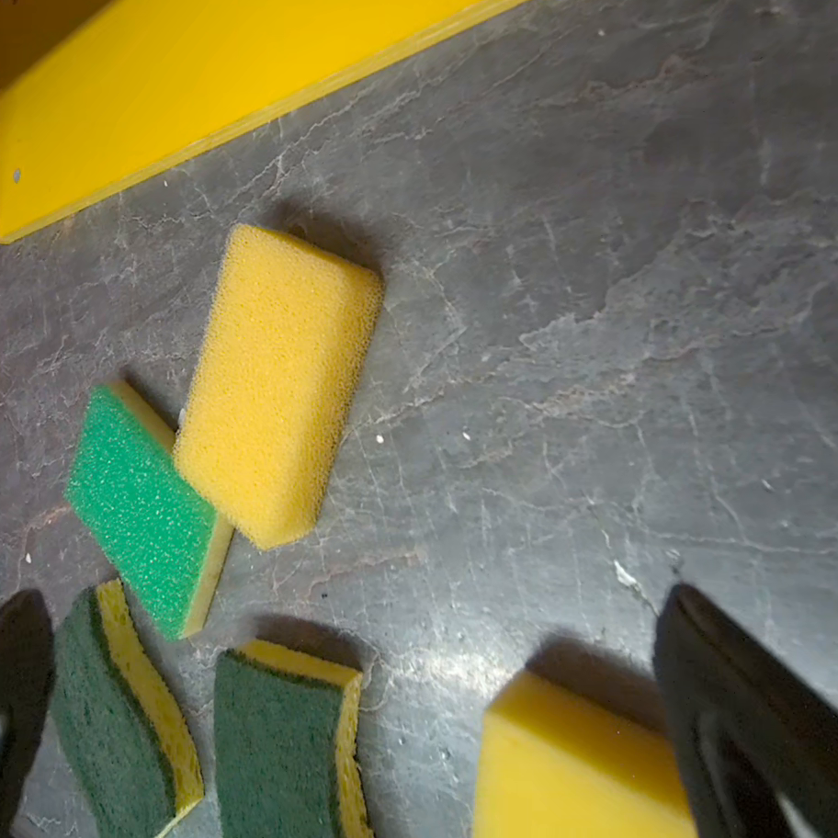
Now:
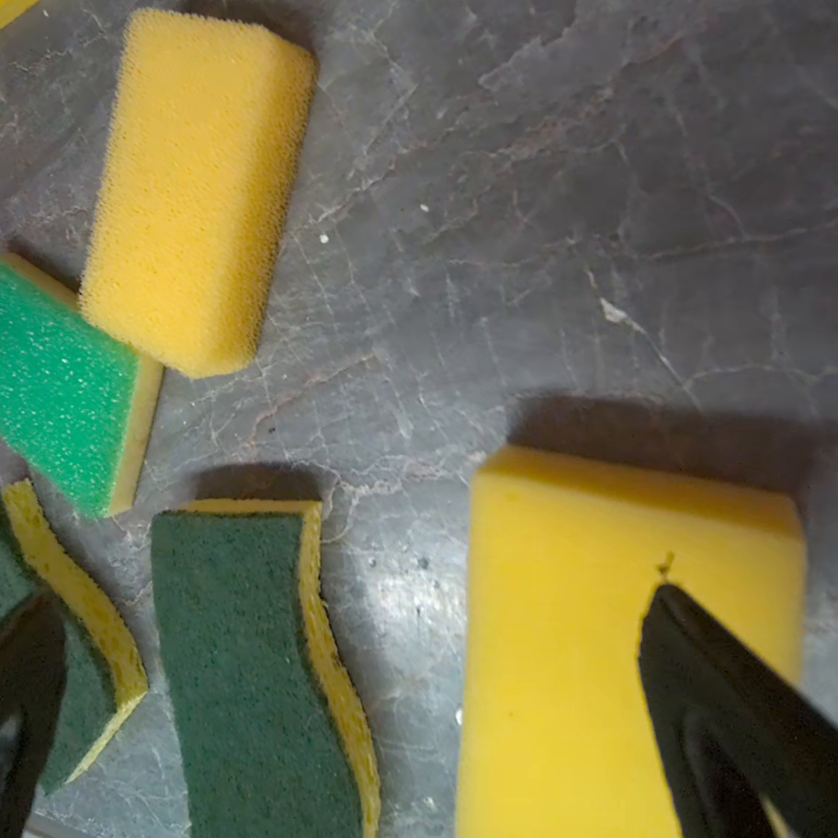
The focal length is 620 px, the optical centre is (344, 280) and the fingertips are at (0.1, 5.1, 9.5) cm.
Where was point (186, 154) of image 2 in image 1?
[268, 355]
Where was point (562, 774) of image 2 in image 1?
out of view
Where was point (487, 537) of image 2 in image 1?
[491, 772]
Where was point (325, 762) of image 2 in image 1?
out of view
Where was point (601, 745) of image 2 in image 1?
out of view
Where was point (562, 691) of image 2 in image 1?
out of view
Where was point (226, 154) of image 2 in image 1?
[301, 363]
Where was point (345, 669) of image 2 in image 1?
[372, 831]
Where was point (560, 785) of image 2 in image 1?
out of view
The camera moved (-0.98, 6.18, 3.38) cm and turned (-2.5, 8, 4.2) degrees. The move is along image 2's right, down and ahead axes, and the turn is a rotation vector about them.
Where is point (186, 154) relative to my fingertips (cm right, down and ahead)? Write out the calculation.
Match in image 1: (268, 355)
Lens distortion: small, but non-square pixels can throw off triangulation
Depth ≈ 21.3 cm
Right of the camera ≈ -5.4 cm
Down from the camera ≈ -4.0 cm
From the fingertips = (right, down, depth) - fingertips = (-5.4, -4.0, 21.3) - (0.1, 5.1, 9.5) = (-5.5, -9.1, 11.8) cm
Between the fingers? no
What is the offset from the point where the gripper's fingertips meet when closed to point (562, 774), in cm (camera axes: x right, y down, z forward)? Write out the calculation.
Match in image 1: out of view, so can't triangulate
Depth ≈ 14.6 cm
Right of the camera ≈ 5.2 cm
Down from the camera ≈ 10.9 cm
From the fingertips = (right, down, depth) - fingertips = (5.2, 10.9, 14.6) - (0.1, 5.1, 9.5) = (5.1, 5.8, 5.1) cm
Between the fingers? no
